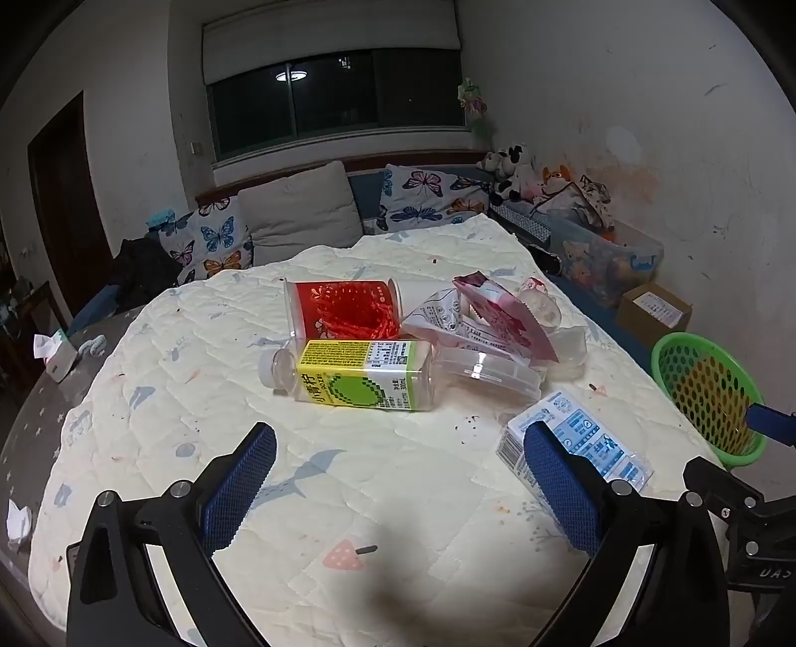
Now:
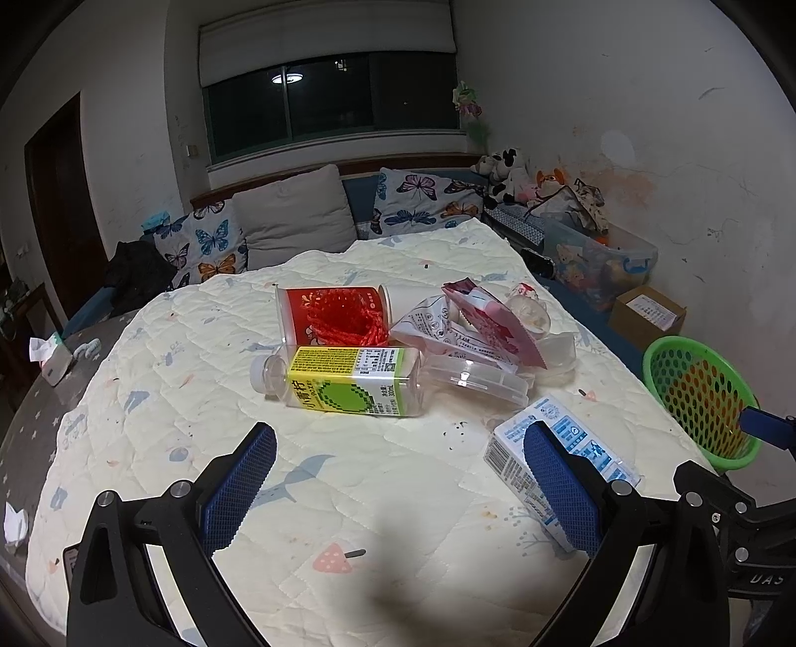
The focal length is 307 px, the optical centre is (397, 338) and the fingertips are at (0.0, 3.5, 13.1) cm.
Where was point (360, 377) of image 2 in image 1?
[372, 370]
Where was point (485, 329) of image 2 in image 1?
[497, 322]
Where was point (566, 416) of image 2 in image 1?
[579, 410]
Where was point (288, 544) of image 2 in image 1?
[298, 540]
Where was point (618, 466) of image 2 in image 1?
[630, 460]
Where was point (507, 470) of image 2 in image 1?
[520, 464]
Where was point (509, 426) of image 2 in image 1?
[523, 420]
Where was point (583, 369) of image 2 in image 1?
[593, 364]
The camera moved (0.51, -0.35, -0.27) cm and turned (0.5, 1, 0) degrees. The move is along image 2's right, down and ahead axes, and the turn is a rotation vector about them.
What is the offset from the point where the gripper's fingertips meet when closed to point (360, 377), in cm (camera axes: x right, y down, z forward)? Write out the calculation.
Same point in image 1: (372, 370)
Lens distortion: small
Without the rotation = (372, 370) rotated by (-0.5, -1, 0) degrees = (367, 373)
Parallax in x = 367 - 360 = 7 px, too small to triangulate
Depth ~ 24.1 cm
Right of the camera = (x - centre x) * depth / focal length = (360 - 397) * 24.1 / 307 = -2.9 cm
Down from the camera = (y - centre y) * depth / focal length = (377 - 338) * 24.1 / 307 = 3.1 cm
Offset = (right, down, depth) - fingertips = (-2.9, 3.1, 24.1) - (0.0, 3.5, 13.1) = (-2.9, -0.4, 11.0) cm
Would closing now pinch that exact spot? no
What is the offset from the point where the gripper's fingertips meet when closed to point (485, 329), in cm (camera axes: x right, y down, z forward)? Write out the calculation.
Same point in image 1: (497, 322)
Lens distortion: small
Without the rotation = (497, 322) rotated by (-0.5, -1, 0) degrees = (491, 325)
Parallax in x = 491 - 485 = 6 px, too small to triangulate
Depth ~ 23.5 cm
Right of the camera ~ 7.0 cm
Down from the camera ~ -0.7 cm
Offset = (right, down, depth) - fingertips = (7.0, -0.7, 23.5) - (0.0, 3.5, 13.1) = (7.0, -4.2, 10.4) cm
Would closing now pinch that exact spot? no
